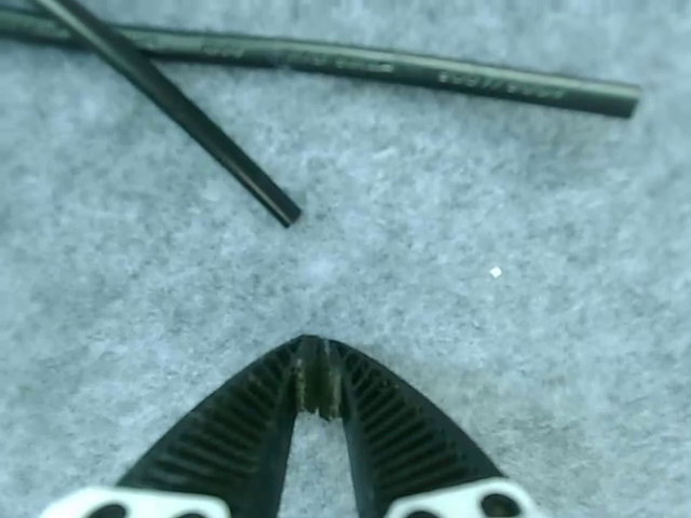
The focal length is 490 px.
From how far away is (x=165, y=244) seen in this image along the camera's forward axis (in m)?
0.104

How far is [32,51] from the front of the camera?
3.38 inches

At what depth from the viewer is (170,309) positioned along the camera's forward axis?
0.111 meters

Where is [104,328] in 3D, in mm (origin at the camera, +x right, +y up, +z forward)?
(-59, -16, 114)

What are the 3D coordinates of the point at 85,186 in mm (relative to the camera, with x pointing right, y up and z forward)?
(-54, 15, 97)

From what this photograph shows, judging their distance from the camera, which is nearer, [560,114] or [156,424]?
[560,114]

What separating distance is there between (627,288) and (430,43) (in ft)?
0.219

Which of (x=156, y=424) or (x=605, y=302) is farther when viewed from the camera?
(x=156, y=424)

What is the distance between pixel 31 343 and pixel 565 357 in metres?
0.126

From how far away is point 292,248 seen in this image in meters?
0.103

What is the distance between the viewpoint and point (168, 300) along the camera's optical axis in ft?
0.361

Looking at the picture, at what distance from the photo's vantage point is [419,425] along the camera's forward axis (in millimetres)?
92

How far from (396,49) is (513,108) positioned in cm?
2.3

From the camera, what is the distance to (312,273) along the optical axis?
0.106m

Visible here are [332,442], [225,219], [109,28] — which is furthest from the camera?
[332,442]

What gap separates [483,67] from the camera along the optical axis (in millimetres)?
81

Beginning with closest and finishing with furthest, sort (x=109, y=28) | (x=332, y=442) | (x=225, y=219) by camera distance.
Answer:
1. (x=109, y=28)
2. (x=225, y=219)
3. (x=332, y=442)

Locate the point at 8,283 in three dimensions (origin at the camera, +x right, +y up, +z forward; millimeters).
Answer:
(-77, -5, 108)

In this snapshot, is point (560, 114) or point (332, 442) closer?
point (560, 114)

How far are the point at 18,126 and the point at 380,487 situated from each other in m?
0.093

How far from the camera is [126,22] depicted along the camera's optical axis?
0.084m

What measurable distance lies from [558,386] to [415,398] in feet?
0.137
